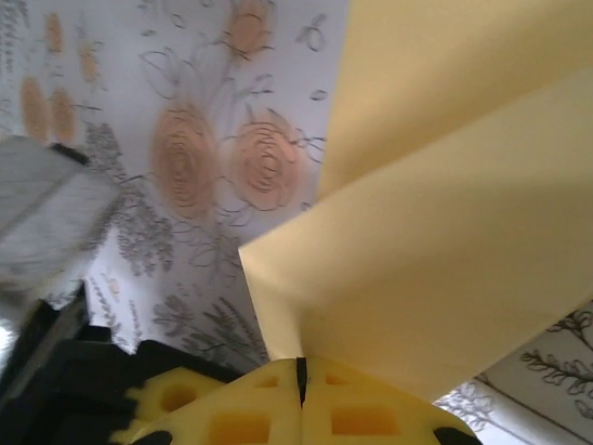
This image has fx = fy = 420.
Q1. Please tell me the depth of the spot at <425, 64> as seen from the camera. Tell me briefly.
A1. 8.4 centimetres.

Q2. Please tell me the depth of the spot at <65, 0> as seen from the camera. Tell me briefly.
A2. 18.9 centimetres.

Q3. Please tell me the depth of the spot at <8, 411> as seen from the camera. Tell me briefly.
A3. 9.8 centimetres.

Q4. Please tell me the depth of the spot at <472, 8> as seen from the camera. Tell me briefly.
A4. 7.7 centimetres.

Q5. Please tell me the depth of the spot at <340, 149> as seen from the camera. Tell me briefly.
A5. 10.5 centimetres.

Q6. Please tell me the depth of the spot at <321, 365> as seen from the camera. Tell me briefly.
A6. 8.6 centimetres.

